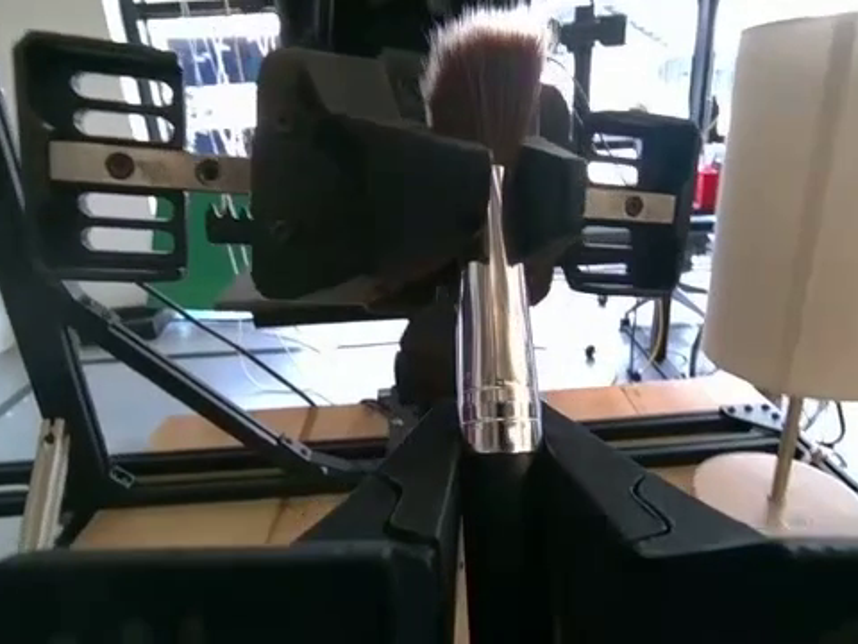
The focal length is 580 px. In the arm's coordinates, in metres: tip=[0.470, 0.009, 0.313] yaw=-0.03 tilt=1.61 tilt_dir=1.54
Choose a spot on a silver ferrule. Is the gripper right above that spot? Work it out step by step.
Silver ferrule: pixel (499, 365)
Where the gripper would land: (499, 423)
Error right in the image ≈ -0.001 m
Error up in the image ≈ -0.015 m (measured in the arm's xy plane; from this camera angle, the point appears above the landing spot)
Image right, in the arm's axes = (cos(yaw), sin(yaw)) = (cos(-0.03), sin(-0.03)) = (1.000, -0.030)
Image up, in the arm's axes = (-sin(yaw), cos(yaw)) = (0.030, 1.000)
Move = error right * image right + error up * image up = -0.001 * (1.000, -0.030) + (-0.015) * (0.030, 1.000) = (-0.001, -0.015) m
New position = tip + move = (0.470, 0.009) + (-0.001, -0.015) = (0.469, -0.006) m
Length of the move = sqrt((-0.001)^2 + (-0.015)^2) = 0.015 m
Lined up (within 0.02 m)? 0.015 < 0.02, so yes
